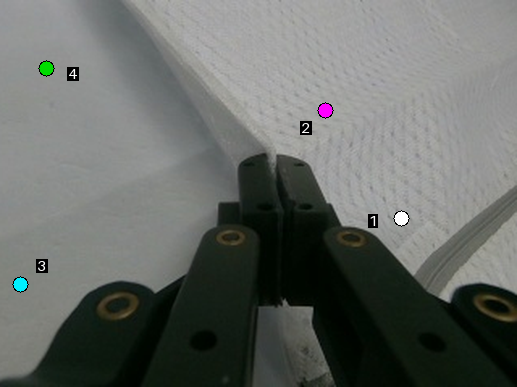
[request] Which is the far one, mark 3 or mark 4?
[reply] mark 4
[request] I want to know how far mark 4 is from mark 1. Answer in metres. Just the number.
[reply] 0.142
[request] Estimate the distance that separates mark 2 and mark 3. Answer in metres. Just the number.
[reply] 0.126
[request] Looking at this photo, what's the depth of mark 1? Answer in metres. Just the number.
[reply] 0.149
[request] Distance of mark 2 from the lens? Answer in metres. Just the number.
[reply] 0.153
